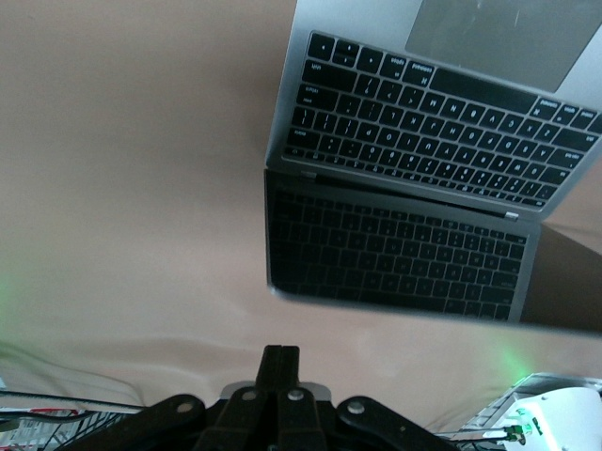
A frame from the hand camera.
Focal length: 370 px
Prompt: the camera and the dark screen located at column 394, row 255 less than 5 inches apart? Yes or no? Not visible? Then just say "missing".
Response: No.

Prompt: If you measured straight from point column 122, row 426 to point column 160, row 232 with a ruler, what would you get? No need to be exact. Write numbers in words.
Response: Twelve inches.

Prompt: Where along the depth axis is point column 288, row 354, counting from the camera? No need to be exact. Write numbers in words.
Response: Six inches.

